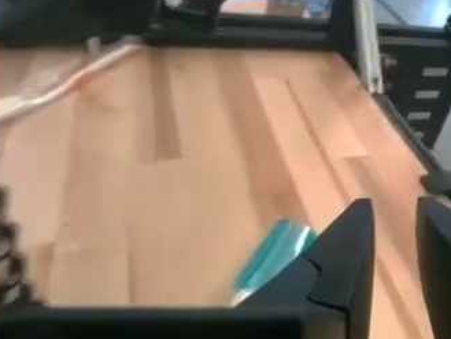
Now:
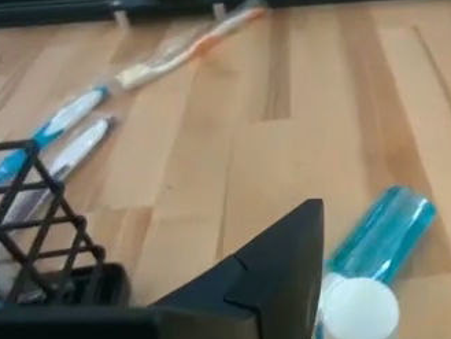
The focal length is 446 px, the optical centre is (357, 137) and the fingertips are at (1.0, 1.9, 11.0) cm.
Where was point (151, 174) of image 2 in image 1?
[45, 212]
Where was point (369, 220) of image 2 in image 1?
[265, 246]
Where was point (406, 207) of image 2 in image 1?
[293, 236]
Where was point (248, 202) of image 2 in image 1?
[152, 236]
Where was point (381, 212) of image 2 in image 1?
[275, 239]
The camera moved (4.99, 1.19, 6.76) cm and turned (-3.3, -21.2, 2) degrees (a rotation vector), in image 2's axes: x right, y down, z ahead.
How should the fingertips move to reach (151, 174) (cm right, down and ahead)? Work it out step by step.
Match in image 1: (45, 212)
Lens distortion: small
With the camera's turn undone = (45, 212) rotated by (3.3, 21.2, -2) degrees = (251, 182)
Disparity in x = 251 − 151 = 100 px
Pixels from centre = 251 − 357 = -106 px
Depth = (focal length × move right − pixels from centre × move ahead) ÷ disparity = (446 × 4.99 − (-106) × 6.76) ÷ 100 = (2225.54 − (-716.56)) ÷ 100 = 2942.1 ÷ 100 = 29.4 cm
Right of the camera ≈ -13.8 cm
Down from the camera ≈ 2.5 cm
Offset = (right, down, depth) − fingertips = (-13.8, 2.5, 29.4) − (1.0, 1.9, 11.0) = (-14.8, 0.6, 18.4) cm
Between the fingers? no
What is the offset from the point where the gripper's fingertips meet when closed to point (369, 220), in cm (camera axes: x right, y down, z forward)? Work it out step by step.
Match in image 1: (265, 246)
Lens distortion: small
With the camera's turn undone = (265, 246) rotated by (3.3, 21.2, -2) degrees = (435, 219)
Disparity in x = 435 − 369 = 66 px
Pixels from centre = 435 − 357 = 78 px
Depth = (focal length × move right − pixels from centre × move ahead) ÷ disparity = (446 × 4.99 − 78 × 6.76) ÷ 66 = (2225.54 − 527.28) ÷ 66 = 1698.26 ÷ 66 = 25.7 cm
Right of the camera = (x − centre x) × depth ÷ focal length = (369 − 357) × 25.7 ÷ 446 = 0.7 cm
Down from the camera = (y − centre y) × depth ÷ focal length = (220 − 137) × 25.7 ÷ 446 = 4.8 cm
Offset = (right, down, depth) − fingertips = (0.7, 4.8, 25.7) − (1.0, 1.9, 11.0) = (-0.3, 2.9, 14.7) cm
Between the fingers? no
